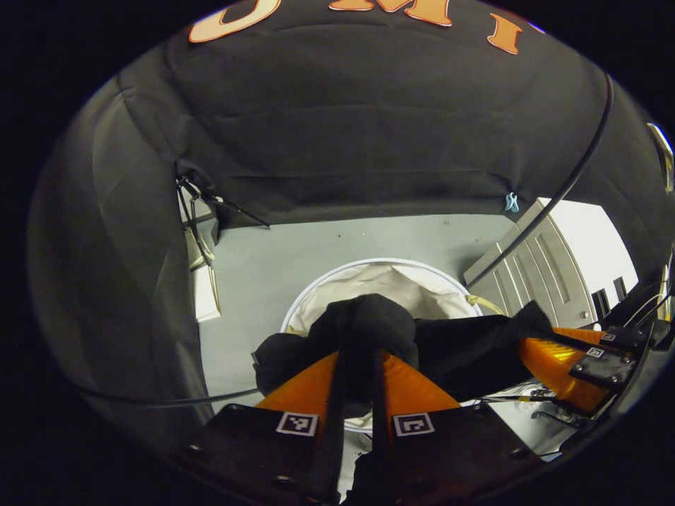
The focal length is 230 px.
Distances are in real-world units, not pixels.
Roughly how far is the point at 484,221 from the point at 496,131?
68.1 cm

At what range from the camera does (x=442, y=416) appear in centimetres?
5.7

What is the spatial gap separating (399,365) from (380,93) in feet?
2.60

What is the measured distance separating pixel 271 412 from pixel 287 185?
96.7 cm

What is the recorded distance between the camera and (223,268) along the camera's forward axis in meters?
0.99

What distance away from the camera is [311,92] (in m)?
0.53

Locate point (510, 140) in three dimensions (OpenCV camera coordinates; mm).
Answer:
(752, -580, 653)

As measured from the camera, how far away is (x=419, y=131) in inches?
26.85

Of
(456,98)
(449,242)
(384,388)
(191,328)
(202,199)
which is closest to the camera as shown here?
(384,388)

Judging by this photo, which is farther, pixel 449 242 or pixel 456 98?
pixel 449 242

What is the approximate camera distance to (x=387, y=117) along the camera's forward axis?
635 millimetres

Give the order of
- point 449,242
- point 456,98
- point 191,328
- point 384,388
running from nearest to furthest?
point 384,388
point 456,98
point 191,328
point 449,242

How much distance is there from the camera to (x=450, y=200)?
105.2 centimetres

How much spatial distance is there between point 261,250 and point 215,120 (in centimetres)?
70.2

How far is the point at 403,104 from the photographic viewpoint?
578mm

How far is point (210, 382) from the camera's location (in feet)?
2.19

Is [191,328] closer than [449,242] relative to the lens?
Yes

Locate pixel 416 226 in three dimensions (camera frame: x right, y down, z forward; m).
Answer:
(0.413, -0.159, 1.119)

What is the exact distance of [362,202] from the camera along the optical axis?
1063 mm

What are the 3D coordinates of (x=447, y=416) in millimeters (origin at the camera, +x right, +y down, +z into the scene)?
(40, 71, 56)

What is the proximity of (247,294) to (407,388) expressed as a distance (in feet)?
3.07

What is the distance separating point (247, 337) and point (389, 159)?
997 mm

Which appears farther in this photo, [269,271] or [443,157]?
[269,271]
